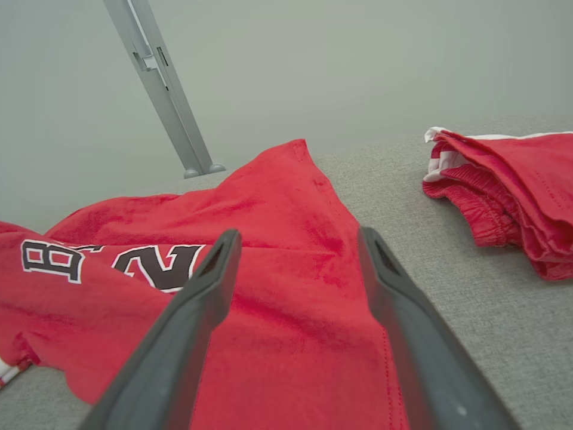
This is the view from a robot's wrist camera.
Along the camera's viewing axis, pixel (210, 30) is 54 cm out.
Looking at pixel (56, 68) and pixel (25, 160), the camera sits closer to pixel (56, 68).
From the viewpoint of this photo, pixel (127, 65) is 58 cm away.
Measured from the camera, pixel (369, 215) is 25 cm away.
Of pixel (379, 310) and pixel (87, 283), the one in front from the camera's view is pixel (379, 310).
